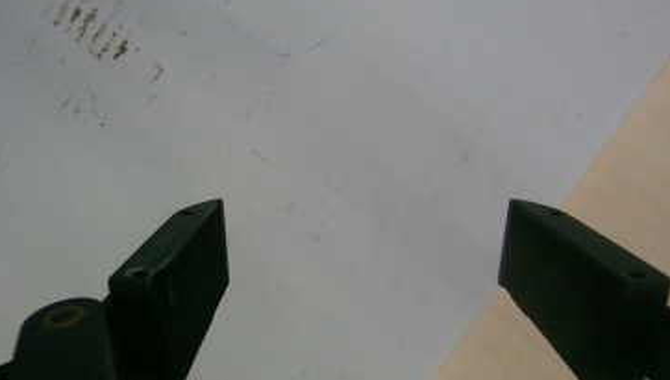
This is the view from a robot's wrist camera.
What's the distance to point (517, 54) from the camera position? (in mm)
About 281 mm.

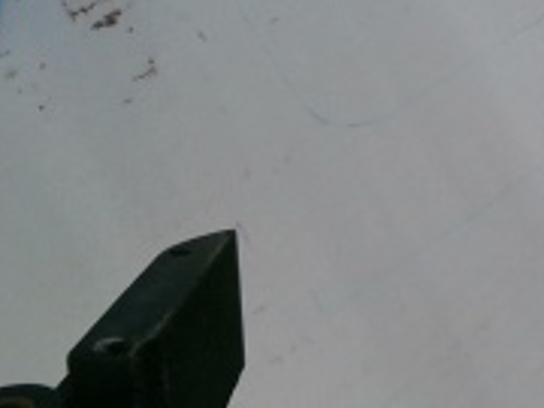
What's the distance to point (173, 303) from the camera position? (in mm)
About 82 mm.

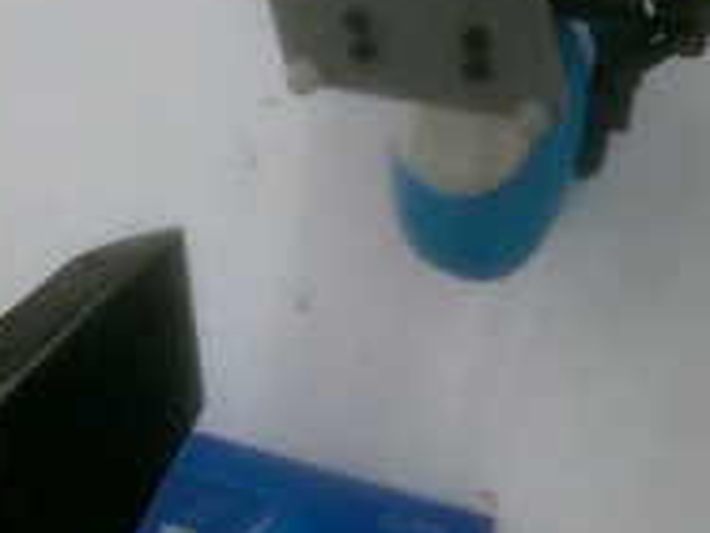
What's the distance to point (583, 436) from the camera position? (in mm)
About 392 mm.

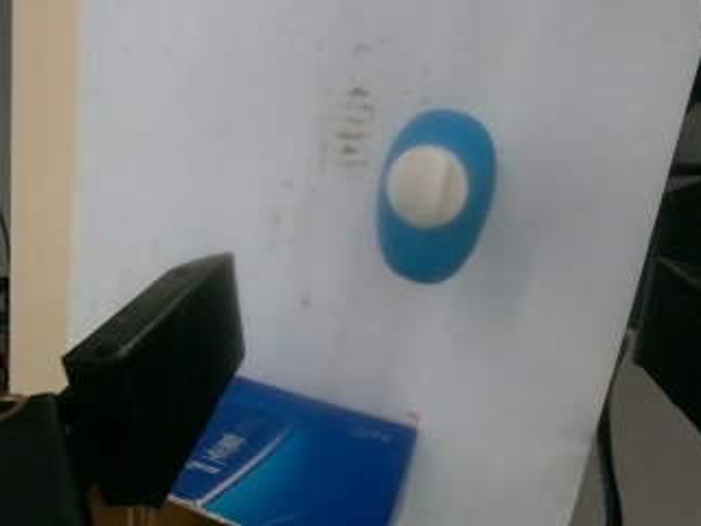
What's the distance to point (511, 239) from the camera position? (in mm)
About 362 mm.

